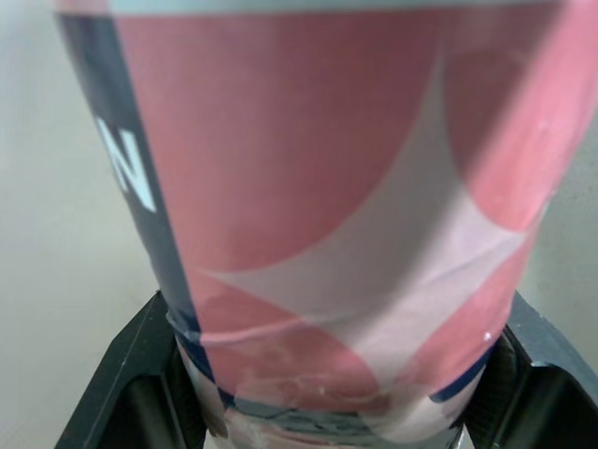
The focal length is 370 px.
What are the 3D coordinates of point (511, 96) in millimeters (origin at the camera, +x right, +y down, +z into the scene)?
(25, -15, 44)

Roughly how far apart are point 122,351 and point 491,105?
68mm

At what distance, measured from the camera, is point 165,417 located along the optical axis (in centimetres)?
6.4

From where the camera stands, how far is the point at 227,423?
0.064 m

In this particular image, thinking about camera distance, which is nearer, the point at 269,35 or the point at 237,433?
the point at 269,35

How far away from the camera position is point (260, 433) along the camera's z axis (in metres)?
0.061

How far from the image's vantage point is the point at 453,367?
5.6cm

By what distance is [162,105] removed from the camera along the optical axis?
0.144 feet

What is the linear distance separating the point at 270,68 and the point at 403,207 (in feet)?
0.074

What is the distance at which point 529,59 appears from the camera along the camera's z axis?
0.043m

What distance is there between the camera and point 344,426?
0.057 metres

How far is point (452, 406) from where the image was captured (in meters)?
0.061

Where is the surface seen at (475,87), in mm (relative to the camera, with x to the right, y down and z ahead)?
(20, -16, 42)

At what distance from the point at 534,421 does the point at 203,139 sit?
6.9cm

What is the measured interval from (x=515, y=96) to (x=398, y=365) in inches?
1.54

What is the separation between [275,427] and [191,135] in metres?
0.047

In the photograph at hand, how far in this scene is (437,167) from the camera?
0.148 feet

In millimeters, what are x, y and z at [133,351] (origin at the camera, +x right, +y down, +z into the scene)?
(-30, 22, 64)

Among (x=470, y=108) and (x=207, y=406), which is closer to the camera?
(x=470, y=108)
